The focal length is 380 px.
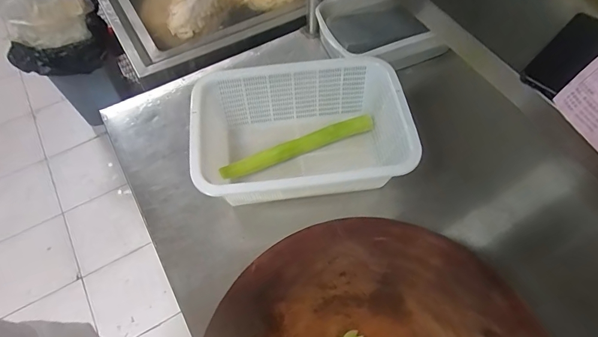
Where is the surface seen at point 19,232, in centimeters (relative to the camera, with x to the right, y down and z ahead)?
(-112.7, 25.7, 154.3)

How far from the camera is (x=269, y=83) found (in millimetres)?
741

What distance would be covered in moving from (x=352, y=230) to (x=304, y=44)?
0.56m

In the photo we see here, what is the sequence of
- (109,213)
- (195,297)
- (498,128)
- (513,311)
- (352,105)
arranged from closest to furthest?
1. (513,311)
2. (195,297)
3. (352,105)
4. (498,128)
5. (109,213)

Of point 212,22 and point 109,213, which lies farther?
point 109,213

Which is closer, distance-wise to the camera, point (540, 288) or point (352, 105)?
point (352, 105)

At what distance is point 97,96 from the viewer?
5.247 ft

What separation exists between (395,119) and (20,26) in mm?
1349

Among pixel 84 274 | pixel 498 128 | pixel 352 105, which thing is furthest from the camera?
pixel 84 274

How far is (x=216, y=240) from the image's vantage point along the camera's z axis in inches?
27.83

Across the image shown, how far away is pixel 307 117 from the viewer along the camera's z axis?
2.670ft

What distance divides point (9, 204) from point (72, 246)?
0.44 m

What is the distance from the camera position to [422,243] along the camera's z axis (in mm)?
591

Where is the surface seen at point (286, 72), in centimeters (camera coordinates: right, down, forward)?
(-2.3, -18.3, 72.9)

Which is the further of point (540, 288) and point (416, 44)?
point (540, 288)

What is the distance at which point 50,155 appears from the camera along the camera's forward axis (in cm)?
172.3

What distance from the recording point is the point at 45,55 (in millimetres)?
1376

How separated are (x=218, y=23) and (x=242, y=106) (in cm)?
37.2

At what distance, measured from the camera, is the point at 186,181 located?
75.1 centimetres

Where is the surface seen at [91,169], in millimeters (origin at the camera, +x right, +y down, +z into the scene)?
(-957, 4, 1764)

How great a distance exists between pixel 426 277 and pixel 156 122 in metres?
0.61

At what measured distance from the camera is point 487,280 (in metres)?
0.56

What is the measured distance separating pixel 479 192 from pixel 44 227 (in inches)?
64.25
